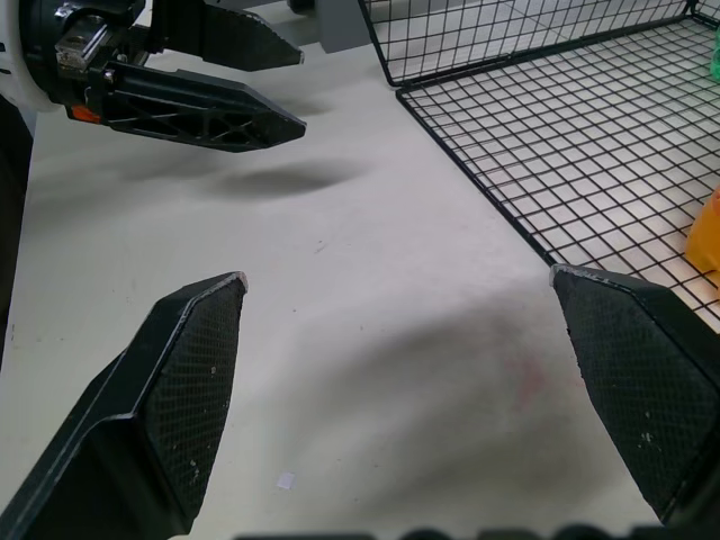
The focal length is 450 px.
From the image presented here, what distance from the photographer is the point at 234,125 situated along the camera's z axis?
18.1cm

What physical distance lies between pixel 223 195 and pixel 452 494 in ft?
0.621

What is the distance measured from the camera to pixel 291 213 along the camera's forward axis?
23.7 centimetres

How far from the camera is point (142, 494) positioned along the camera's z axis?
62 mm

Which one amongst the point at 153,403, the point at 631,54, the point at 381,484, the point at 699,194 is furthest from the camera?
the point at 631,54

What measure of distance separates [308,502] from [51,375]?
4.77 inches

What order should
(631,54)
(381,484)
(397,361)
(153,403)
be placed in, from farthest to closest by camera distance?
(631,54), (397,361), (381,484), (153,403)

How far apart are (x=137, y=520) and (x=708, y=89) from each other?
1.257 ft

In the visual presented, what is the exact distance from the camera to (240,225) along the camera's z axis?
0.763ft

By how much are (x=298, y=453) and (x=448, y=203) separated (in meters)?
0.147

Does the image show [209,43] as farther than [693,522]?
Yes

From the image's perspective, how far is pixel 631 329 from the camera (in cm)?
7.5

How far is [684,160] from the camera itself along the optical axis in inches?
9.69

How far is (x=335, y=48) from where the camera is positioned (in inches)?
13.80

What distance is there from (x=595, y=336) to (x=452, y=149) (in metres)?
0.199

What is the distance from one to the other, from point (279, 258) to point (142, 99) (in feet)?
0.290

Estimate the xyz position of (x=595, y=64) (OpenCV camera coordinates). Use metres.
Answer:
(0.177, -0.151, 0.322)

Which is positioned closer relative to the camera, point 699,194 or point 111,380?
point 111,380

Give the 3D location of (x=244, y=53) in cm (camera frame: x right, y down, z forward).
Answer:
(-6.1, -12.0, 24.4)

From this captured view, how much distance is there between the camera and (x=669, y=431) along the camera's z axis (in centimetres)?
6.6

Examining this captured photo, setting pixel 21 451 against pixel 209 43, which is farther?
pixel 209 43

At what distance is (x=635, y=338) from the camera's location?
74 millimetres

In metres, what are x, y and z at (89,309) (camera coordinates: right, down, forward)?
(-0.122, 0.019, 0.202)
